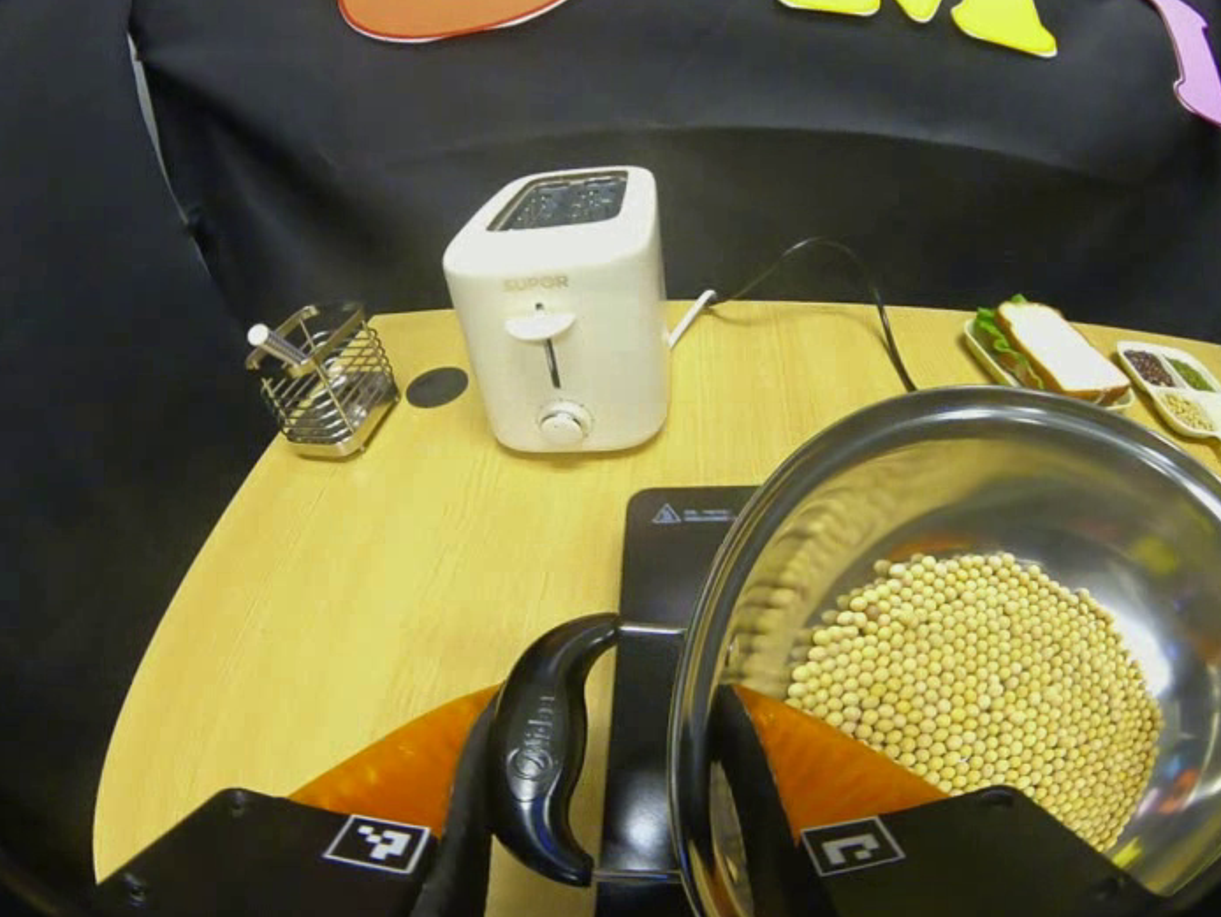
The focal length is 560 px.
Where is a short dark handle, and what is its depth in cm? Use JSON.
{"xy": [541, 697], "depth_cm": 11.2}
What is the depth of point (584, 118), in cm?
44.0
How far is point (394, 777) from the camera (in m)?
0.085
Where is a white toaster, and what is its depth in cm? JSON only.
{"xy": [556, 254], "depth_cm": 26.2}
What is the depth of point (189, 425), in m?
0.502
